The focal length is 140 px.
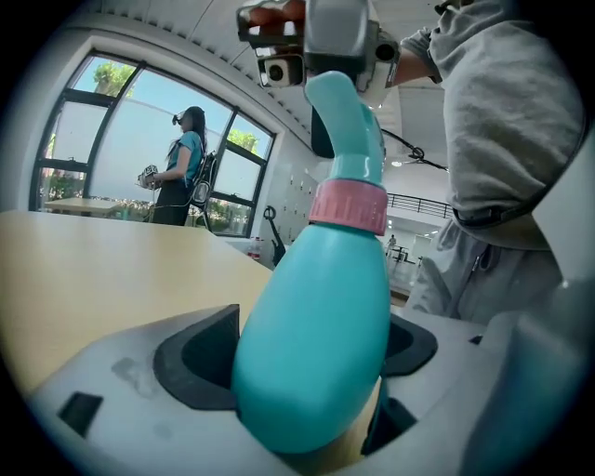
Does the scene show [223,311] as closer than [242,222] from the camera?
Yes

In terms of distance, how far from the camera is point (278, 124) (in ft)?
7.22

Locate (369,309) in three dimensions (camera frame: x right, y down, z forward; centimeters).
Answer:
(5.9, 6.1, 10.8)

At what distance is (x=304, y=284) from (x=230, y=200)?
103.45 inches

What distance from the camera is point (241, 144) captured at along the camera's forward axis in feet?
6.94

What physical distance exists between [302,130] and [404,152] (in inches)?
84.30

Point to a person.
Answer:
[181,168]

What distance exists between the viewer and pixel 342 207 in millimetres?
110

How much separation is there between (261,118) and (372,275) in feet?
9.98

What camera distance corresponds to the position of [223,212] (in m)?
2.30

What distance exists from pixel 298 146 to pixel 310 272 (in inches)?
133.60

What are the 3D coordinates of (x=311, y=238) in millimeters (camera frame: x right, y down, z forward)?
(10, 0, 122)

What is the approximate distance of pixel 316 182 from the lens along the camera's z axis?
285.8cm

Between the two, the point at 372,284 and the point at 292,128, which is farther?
the point at 292,128

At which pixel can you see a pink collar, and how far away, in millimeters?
[349,207], 110 millimeters

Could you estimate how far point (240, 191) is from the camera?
2414 millimetres

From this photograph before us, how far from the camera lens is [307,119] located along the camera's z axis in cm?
226.6

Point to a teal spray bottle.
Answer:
(316, 317)

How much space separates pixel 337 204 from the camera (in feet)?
0.36

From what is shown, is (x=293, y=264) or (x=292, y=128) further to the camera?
(x=292, y=128)
